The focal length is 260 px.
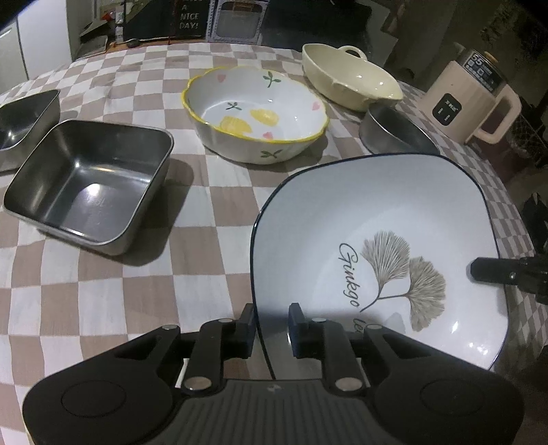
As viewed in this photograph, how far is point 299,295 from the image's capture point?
167 millimetres

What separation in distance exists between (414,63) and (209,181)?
301.9cm

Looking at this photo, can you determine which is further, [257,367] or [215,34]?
[215,34]

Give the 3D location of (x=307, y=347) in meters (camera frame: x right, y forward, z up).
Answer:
(0.014, 0.098, -0.039)

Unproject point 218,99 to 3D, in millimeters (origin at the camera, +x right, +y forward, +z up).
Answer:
(-63, 253, 175)

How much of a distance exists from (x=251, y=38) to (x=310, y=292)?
1.944 meters

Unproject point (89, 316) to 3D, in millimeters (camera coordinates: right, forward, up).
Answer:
(-128, 142, -46)

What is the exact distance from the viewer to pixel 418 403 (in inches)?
1.79

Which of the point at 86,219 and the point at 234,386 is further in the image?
the point at 86,219

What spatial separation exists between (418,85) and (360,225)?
9.928ft

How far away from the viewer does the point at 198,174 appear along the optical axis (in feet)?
0.704

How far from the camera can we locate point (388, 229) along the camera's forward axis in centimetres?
17.5

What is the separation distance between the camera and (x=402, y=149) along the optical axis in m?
0.256

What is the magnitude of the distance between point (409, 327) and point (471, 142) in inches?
23.16

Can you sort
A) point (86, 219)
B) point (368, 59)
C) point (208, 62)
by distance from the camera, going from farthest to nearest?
1. point (368, 59)
2. point (208, 62)
3. point (86, 219)

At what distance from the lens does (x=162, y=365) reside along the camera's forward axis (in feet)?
0.226

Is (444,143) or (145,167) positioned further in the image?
(444,143)

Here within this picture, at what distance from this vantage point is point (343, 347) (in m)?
0.079

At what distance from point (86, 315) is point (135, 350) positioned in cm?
10.5

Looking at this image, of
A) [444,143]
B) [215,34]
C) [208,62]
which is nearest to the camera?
[208,62]

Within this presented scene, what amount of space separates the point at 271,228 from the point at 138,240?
0.103 meters

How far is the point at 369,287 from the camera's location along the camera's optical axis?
6.88 inches

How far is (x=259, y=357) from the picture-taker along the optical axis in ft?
0.523
